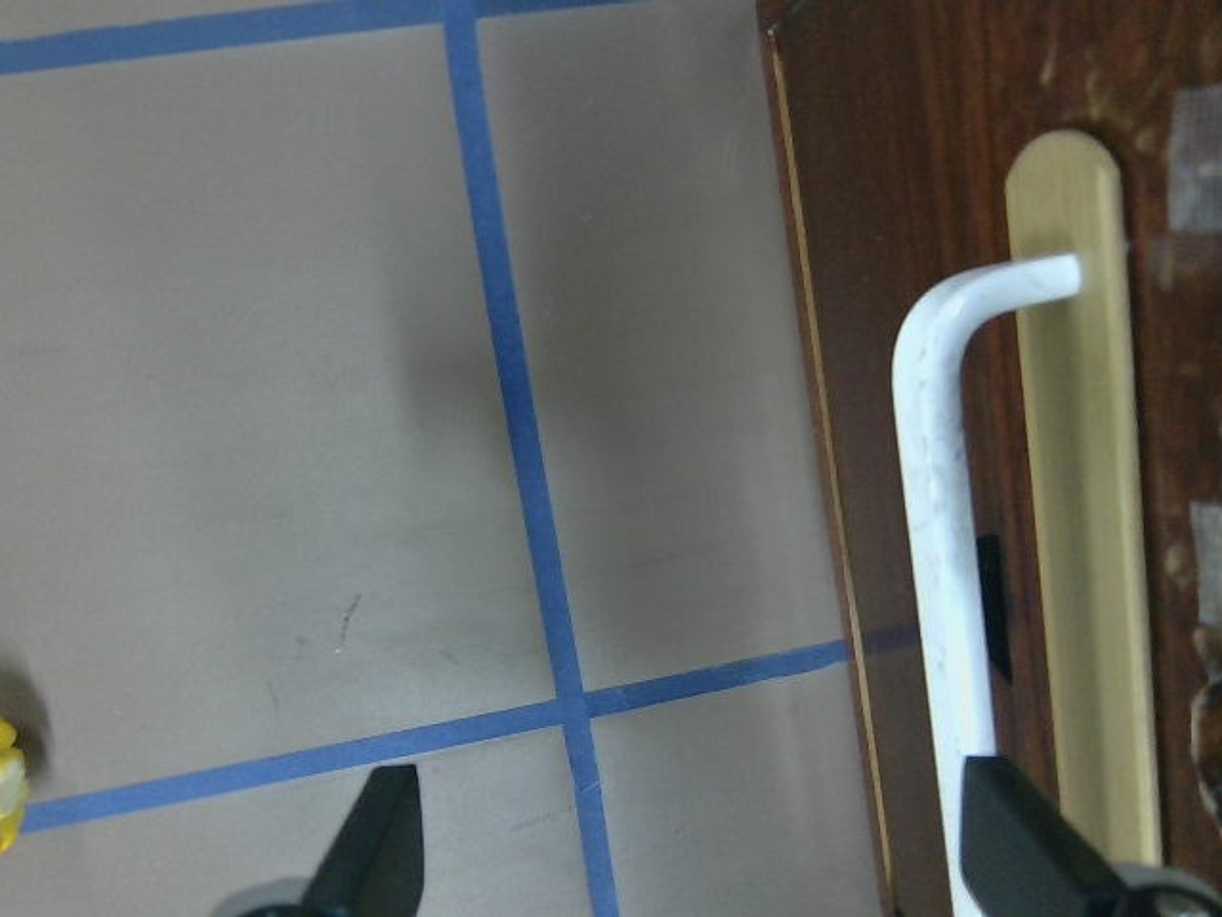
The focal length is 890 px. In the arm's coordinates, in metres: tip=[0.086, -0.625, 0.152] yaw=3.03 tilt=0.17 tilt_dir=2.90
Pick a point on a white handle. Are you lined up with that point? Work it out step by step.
White handle: at (936, 333)
Going straight down, the gripper lands at: (581, 566)
Offset right in the picture ≈ 0.044 m
Offset up in the picture ≈ 0.079 m
Picture right, in the arm's axes = (cos(yaw), sin(yaw)) = (cos(3.03), sin(3.03)) = (-0.994, 0.111)
Picture up, in the arm's axes = (-sin(yaw), cos(yaw)) = (-0.111, -0.994)
Move = offset right × picture right + offset up × picture up = 0.044 × (-0.994, 0.111) + 0.079 × (-0.111, -0.994) = (-0.053, -0.074) m
New position = tip + move = (0.086, -0.625) + (-0.053, -0.074) = (0.033, -0.699) m
Distance to move = √((-0.053)² + (-0.074)²) = 0.091 m
Lined up (within 0.02 m)? 0.091 ≥ 0.02, so no
